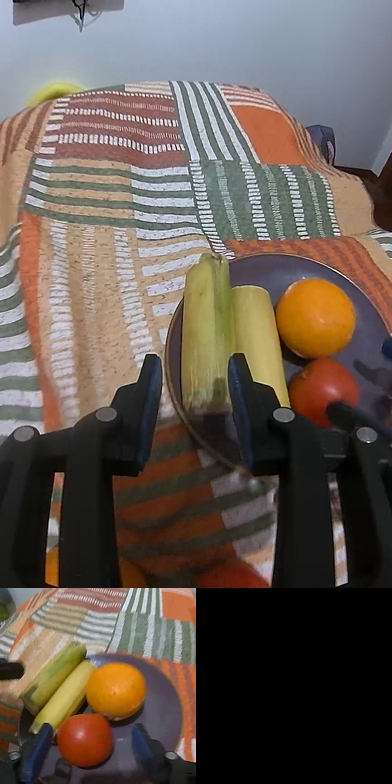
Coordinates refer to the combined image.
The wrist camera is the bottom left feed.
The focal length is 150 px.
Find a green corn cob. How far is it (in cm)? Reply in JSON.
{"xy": [53, 677], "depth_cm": 17.1}
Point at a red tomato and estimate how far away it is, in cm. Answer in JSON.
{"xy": [84, 739], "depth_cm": 11.3}
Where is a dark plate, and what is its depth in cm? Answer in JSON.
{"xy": [163, 694], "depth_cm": 15.6}
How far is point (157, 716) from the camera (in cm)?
14.5
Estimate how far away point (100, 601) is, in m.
0.35
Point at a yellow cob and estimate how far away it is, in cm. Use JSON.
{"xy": [62, 703], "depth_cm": 15.5}
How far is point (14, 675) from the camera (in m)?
0.12
